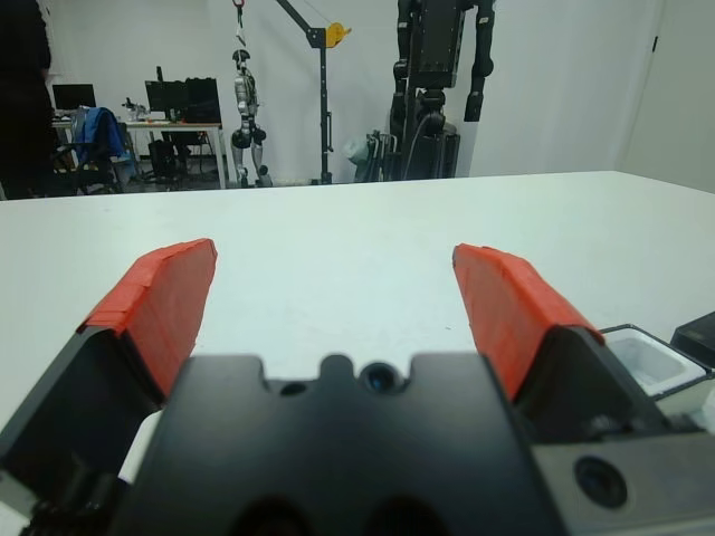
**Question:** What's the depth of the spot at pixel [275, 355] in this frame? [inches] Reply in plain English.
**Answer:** The camera is separated from the spot at pixel [275, 355] by 8.0 in.

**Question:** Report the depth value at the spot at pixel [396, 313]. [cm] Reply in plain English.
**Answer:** From the lens, the spot at pixel [396, 313] is about 24.5 cm away.

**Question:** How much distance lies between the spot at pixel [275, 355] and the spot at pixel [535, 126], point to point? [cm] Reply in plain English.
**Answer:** The direct distance between the spot at pixel [275, 355] and the spot at pixel [535, 126] works out to 370.5 cm.

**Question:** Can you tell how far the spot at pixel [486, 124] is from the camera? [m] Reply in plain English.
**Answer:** The depth of the spot at pixel [486, 124] is 3.085 m.

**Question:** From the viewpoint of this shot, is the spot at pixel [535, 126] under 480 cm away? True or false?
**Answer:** True

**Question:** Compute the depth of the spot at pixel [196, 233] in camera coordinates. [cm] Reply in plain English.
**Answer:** From the viewpoint of this photo, the spot at pixel [196, 233] is 41.3 cm away.

